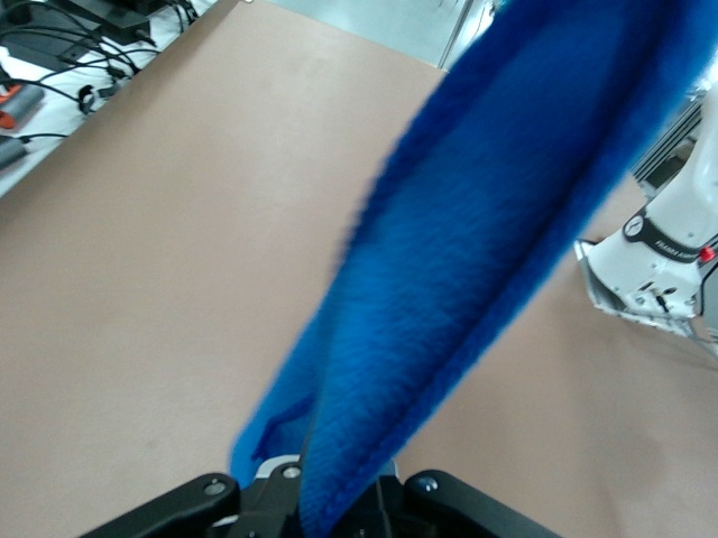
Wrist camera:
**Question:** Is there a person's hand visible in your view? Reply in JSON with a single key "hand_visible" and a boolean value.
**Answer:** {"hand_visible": false}

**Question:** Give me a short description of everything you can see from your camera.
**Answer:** My black gripper is at the bottom of the view with a blue cloth held up in front of it, over a plain tan tabletop. A white robot arm base stands on the right, and black cables and some equipment sit on a white surface at the upper left.

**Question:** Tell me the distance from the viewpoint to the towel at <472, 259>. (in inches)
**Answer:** 4.6 in

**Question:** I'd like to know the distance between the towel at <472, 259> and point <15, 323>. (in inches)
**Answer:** 21.6 in

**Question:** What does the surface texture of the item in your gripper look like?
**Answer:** Soft and fuzzy

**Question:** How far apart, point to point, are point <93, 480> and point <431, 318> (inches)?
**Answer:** 17.2 in

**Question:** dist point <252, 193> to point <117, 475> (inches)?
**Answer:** 17.7 in

